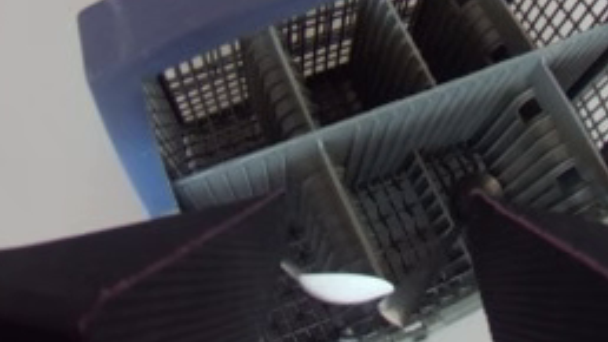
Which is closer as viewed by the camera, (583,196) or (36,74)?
(583,196)

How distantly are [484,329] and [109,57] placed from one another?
9.69 inches

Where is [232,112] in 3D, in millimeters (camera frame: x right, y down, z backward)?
(-42, -33, -307)

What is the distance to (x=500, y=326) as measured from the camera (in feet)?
0.352

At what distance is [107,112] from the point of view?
0.117 metres

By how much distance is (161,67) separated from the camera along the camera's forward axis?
0.108 m

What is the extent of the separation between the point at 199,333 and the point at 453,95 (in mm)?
157

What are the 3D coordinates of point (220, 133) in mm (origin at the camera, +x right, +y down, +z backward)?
(-48, -21, -305)

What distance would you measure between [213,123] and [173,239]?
225mm

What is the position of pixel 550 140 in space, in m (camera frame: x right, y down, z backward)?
(0.107, -0.011, -0.216)

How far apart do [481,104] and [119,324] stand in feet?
0.662

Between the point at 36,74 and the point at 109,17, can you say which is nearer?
the point at 109,17

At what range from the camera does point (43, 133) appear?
1.008 ft

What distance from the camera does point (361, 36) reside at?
0.844 feet

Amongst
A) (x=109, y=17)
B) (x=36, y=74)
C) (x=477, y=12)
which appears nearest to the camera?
(x=109, y=17)

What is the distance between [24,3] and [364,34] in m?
0.253

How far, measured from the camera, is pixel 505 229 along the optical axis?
0.101m

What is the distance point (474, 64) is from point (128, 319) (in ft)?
0.728

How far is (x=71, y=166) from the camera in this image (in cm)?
30.2

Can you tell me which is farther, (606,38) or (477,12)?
(477,12)

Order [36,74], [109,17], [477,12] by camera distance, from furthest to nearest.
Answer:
[36,74] > [477,12] > [109,17]

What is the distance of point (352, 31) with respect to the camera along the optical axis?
0.862 feet

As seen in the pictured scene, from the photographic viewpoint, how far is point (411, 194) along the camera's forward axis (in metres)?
0.281
